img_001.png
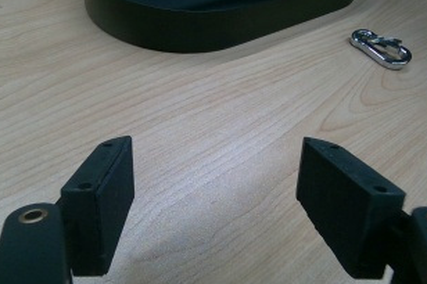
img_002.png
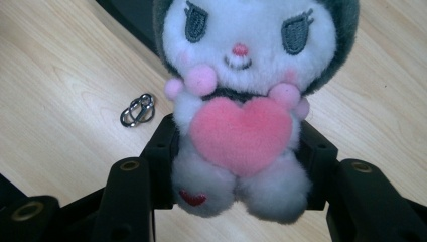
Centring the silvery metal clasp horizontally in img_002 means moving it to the right.
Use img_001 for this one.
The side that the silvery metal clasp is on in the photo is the right.
